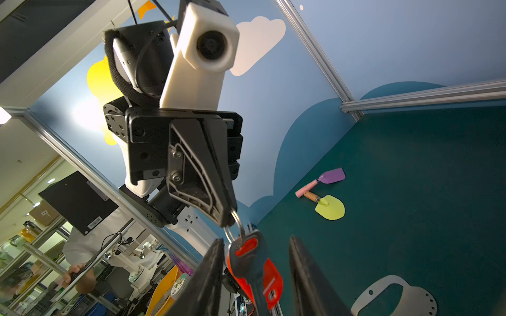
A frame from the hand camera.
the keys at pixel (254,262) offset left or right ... Right: 0.1 centimeters.
